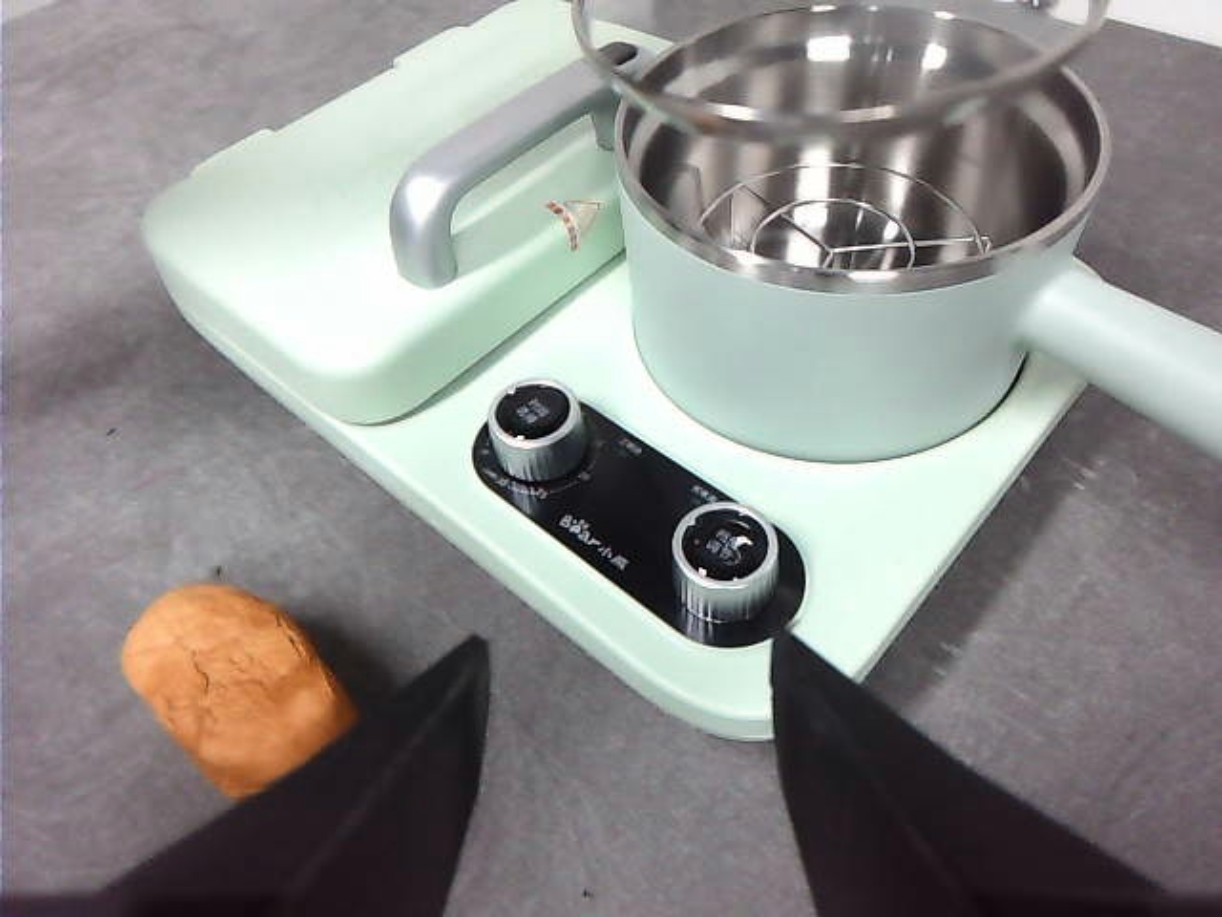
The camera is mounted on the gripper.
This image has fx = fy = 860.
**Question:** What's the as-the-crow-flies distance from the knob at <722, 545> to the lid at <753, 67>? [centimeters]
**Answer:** Around 18.5 centimeters.

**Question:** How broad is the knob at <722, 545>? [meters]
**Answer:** Around 0.032 meters.

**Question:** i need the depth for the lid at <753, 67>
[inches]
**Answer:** Around 12.8 inches.

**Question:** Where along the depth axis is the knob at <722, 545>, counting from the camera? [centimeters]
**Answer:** Around 26.7 centimeters.

